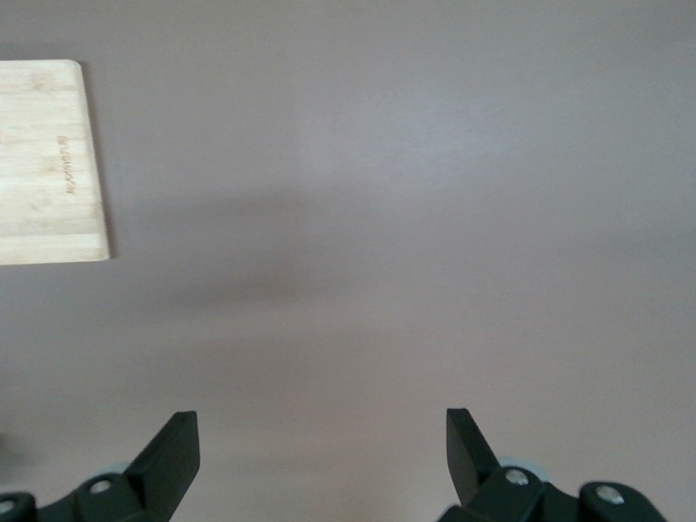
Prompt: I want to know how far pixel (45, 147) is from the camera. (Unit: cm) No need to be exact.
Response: about 51 centimeters

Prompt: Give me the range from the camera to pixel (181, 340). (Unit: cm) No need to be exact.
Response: about 58 centimeters

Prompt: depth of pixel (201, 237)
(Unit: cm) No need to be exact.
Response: about 55 centimeters

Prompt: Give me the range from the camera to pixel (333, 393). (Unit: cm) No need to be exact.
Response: about 60 centimeters

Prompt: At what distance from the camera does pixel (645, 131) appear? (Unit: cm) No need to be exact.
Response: about 53 centimeters

